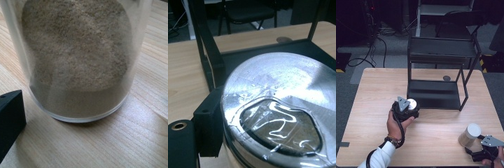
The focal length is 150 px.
1. What is the Euclidean distance between pixel (313,161) and the can located at (292,112)? [centimeters]
2.2
2. What's the camera's distance to the can located at (292,112)? [centimeters]
7.1
3. More than 10 cm between the camera and pixel (289,143)?
No
4. What distance is pixel (316,153) from the camera at? [centimeters]
5.9
5. What's the range from the camera to pixel (299,112)? [centimeters]
7.1
6. So how far away from us is pixel (291,105) in this picture? [centimeters]
7.3
